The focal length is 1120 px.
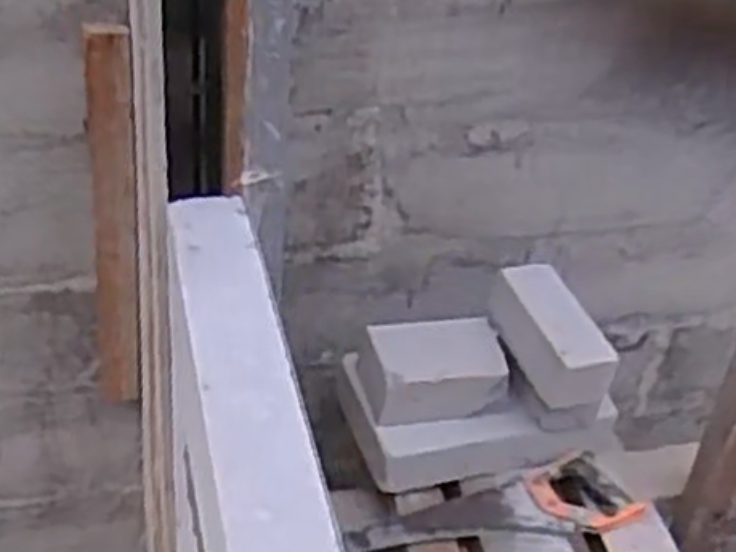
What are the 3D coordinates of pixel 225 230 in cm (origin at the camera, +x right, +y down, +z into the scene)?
(-13.2, -4.2, 104.1)

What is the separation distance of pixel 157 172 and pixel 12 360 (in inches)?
23.31

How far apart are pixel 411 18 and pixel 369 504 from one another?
631mm

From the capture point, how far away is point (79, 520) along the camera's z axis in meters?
1.775

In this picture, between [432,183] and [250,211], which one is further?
[432,183]

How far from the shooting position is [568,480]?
152.4 cm

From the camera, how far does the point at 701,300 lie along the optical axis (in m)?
1.873

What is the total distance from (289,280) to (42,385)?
0.382 meters

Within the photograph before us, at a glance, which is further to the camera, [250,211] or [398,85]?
[398,85]

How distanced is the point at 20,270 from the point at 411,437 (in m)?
0.555

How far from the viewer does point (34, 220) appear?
4.662ft

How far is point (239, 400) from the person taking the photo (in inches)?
33.78

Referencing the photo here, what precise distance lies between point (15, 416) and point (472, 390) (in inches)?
26.15

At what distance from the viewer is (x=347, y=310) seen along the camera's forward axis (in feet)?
5.342

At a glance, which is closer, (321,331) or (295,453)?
(295,453)

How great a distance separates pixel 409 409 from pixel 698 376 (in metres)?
0.732

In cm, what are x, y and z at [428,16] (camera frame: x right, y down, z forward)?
(7.7, -32.6, 141.3)

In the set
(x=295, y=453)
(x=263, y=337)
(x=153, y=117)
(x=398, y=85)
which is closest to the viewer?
(x=295, y=453)

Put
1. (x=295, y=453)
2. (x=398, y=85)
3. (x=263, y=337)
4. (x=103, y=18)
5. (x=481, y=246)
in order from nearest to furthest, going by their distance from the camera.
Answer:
(x=295, y=453) < (x=263, y=337) < (x=103, y=18) < (x=398, y=85) < (x=481, y=246)

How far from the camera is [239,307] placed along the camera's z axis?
0.964 m

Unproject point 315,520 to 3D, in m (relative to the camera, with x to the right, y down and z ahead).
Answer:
(-0.037, 0.169, 0.780)

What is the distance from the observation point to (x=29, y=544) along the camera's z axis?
1.773 meters

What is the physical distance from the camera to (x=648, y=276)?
5.898ft
